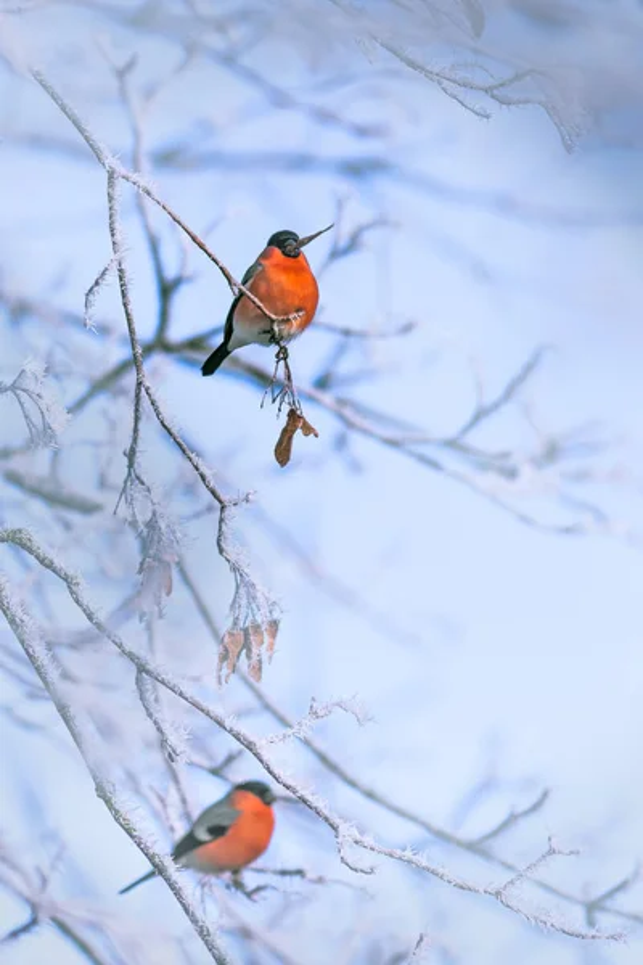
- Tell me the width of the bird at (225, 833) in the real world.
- 0.06 m
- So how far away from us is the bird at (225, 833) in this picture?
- 1.33 m
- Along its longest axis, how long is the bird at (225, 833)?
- 0.15 m
